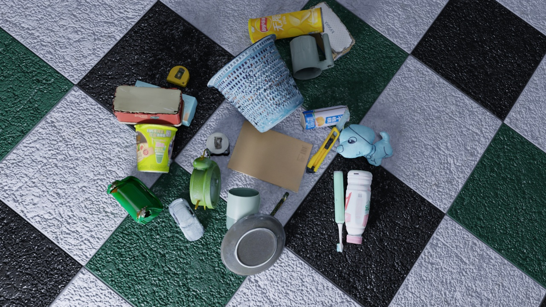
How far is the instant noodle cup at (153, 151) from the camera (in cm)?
103.9
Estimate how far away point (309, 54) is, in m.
1.093
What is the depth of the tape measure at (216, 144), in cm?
109.0
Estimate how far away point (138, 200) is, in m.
0.964
